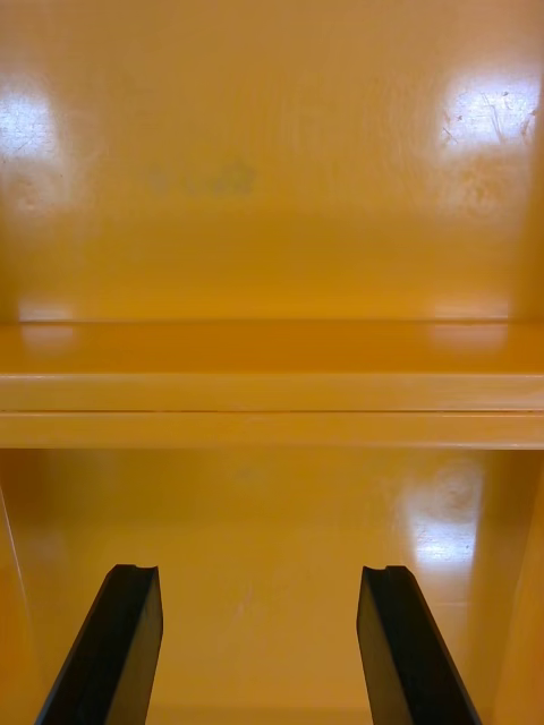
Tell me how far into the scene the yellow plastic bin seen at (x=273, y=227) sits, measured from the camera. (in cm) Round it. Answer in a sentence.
The picture puts the yellow plastic bin seen at (x=273, y=227) at a depth of 21 cm.

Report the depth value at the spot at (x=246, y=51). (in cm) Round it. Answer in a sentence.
From the lens, the spot at (x=246, y=51) is about 19 cm away.

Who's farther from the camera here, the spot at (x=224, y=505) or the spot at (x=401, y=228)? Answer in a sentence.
Checking the spot at (x=224, y=505) against the spot at (x=401, y=228), the farther from the camera turns out to be the spot at (x=224, y=505).

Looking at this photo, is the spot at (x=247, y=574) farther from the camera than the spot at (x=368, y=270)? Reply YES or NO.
YES.

